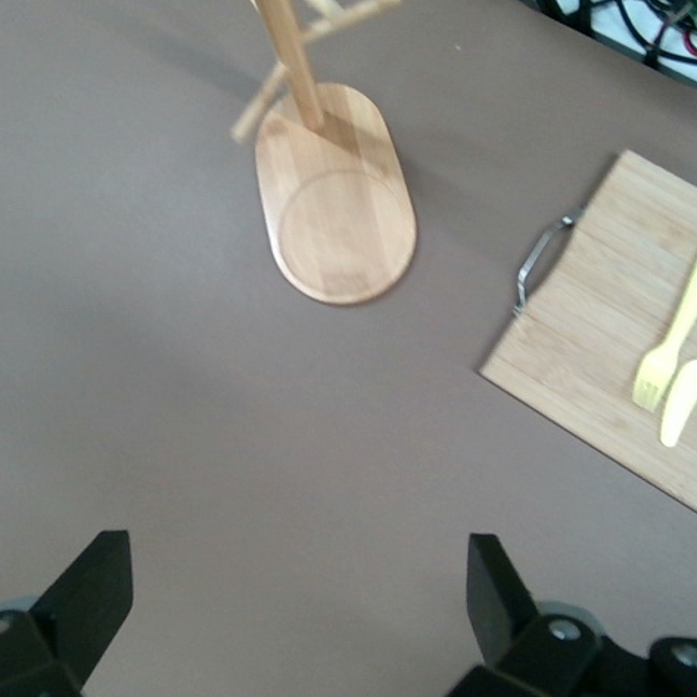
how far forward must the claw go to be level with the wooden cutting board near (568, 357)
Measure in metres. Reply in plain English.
0.337 metres ahead.
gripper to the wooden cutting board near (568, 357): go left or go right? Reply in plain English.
I'd say right.
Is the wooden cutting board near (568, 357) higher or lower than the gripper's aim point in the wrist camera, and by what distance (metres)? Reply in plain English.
Roughly 0.026 metres up.
